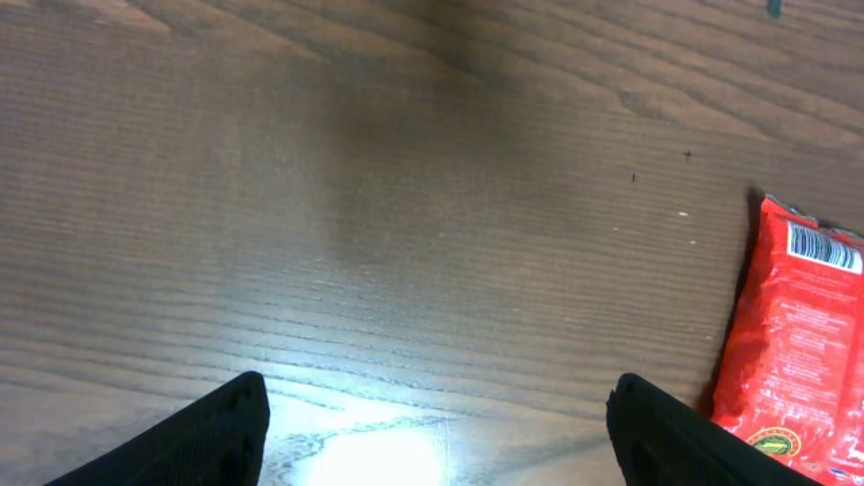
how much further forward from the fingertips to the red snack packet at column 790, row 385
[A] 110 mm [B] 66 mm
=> A
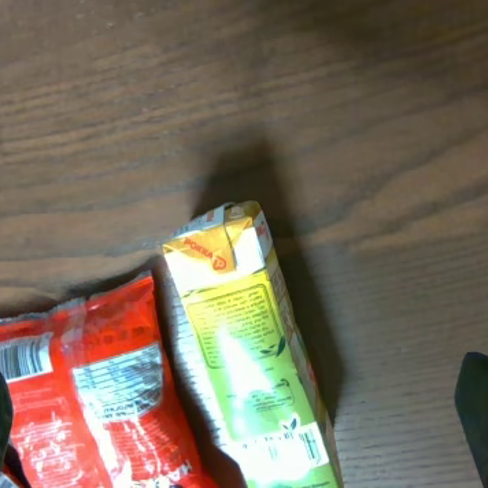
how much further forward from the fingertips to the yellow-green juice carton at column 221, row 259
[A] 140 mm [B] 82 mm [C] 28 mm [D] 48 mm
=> B
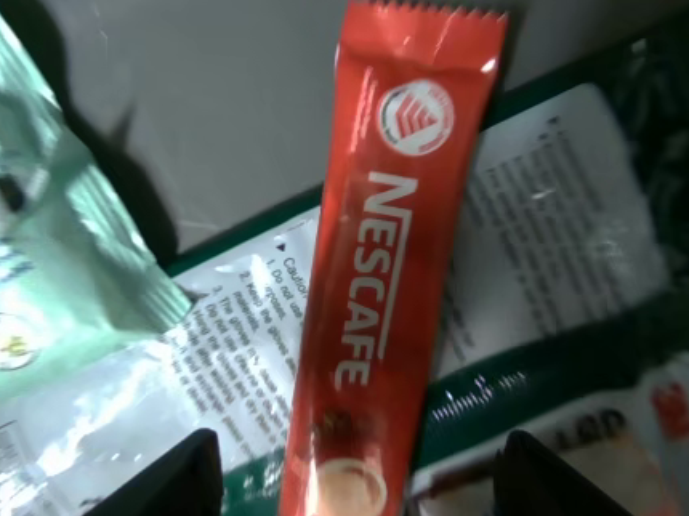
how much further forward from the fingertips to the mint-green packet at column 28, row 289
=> 24 mm
